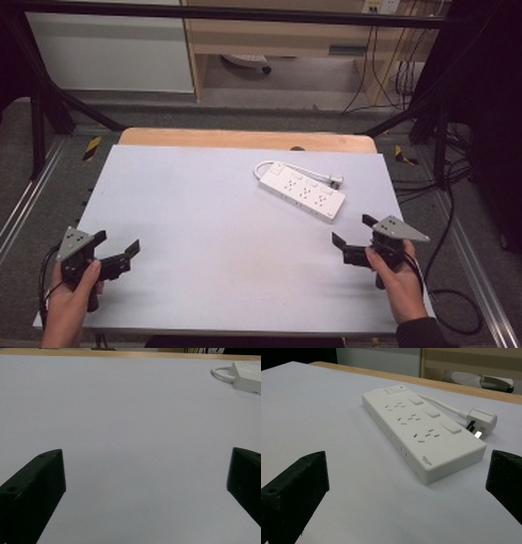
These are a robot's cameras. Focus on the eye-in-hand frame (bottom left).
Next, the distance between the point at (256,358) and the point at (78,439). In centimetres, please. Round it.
65 cm
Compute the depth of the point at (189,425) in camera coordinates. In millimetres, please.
269 mm
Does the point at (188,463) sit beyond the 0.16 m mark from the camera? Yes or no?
Yes
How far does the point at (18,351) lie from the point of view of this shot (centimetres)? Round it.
41 cm
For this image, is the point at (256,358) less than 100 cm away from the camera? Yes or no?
Yes
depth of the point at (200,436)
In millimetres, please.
254 mm
